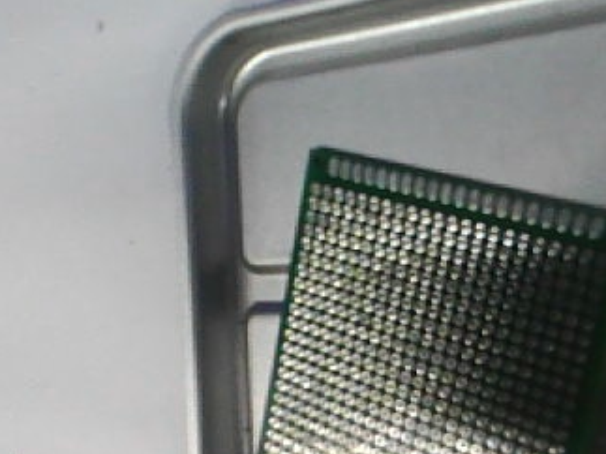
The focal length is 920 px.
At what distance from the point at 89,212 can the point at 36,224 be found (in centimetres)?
1.8

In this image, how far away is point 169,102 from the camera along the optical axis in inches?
7.10

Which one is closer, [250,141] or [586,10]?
[586,10]

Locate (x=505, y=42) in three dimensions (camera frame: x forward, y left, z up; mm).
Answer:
(148, -32, 29)

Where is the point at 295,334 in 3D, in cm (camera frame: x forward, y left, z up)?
(17.2, 0.1, -2.0)

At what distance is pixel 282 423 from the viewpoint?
17.4 cm

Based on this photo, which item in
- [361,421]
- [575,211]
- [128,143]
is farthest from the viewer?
[128,143]

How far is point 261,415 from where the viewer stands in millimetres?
179

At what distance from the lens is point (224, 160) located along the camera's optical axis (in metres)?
0.181

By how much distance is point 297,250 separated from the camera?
0.171 metres

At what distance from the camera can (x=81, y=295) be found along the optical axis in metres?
0.212

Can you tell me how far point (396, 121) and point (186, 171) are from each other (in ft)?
0.143

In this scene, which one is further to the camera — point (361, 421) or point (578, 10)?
point (361, 421)

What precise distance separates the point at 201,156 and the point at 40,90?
59mm

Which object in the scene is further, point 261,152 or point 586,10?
point 261,152

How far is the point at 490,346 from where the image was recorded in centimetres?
14.9

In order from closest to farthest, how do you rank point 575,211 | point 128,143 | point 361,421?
point 575,211, point 361,421, point 128,143

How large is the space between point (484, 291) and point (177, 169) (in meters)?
0.066

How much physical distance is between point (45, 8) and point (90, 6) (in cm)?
1.5

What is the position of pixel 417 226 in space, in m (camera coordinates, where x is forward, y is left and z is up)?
(0.156, -0.019, 0.000)

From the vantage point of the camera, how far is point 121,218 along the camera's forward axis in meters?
0.204

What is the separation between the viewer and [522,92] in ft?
0.482

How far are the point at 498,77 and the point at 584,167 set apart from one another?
0.020m
